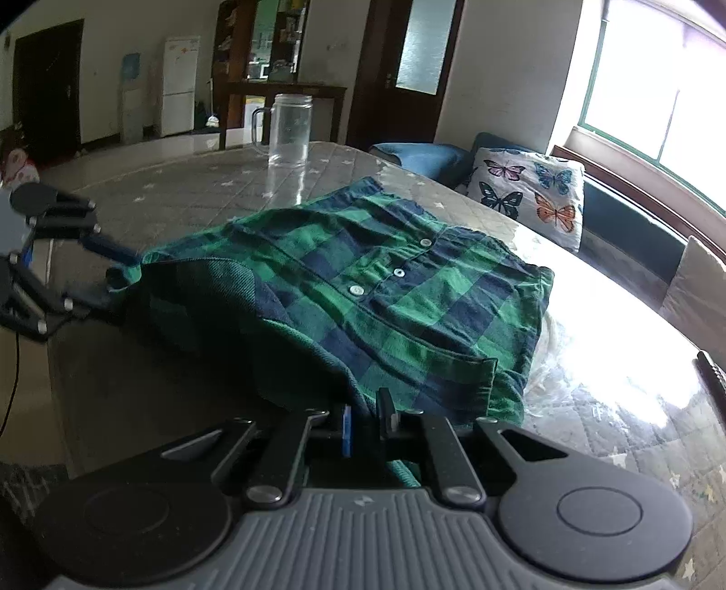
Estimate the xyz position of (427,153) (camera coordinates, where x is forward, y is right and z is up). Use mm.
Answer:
(1591, 334, 838)

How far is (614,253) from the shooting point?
4.623 ft

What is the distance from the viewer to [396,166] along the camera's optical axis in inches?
28.62

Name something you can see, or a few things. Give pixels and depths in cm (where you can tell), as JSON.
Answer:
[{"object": "clear glass mug", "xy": [288, 132]}, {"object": "butterfly cushion", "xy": [527, 191], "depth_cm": 142.6}]

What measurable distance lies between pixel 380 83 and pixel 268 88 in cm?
94.9

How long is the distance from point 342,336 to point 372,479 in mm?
115

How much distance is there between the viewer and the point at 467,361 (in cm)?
24.9

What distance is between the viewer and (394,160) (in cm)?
146.8

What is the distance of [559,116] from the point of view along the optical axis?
4.962ft

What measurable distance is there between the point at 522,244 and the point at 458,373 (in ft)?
1.163

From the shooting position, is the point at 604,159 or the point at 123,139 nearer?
the point at 604,159

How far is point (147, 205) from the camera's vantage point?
16.27 inches

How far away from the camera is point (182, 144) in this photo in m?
3.362

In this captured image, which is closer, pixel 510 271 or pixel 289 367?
pixel 289 367

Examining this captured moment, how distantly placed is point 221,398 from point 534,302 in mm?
334

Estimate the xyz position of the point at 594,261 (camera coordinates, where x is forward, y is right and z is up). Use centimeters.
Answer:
(141.2, 117.7, 27.5)

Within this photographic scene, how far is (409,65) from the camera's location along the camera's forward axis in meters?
2.282
